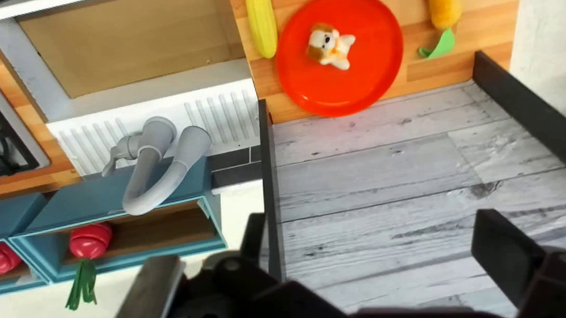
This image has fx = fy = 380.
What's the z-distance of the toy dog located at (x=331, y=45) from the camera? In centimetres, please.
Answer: 50.6 centimetres
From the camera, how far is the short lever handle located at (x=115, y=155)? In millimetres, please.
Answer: 545 millimetres
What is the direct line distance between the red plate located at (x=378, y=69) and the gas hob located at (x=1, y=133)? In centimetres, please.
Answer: 55.5 centimetres
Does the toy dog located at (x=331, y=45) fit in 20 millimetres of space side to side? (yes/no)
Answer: No
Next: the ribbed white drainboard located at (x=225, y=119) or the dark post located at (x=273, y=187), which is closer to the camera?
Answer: The dark post
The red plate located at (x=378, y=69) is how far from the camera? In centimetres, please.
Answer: 56.3 centimetres
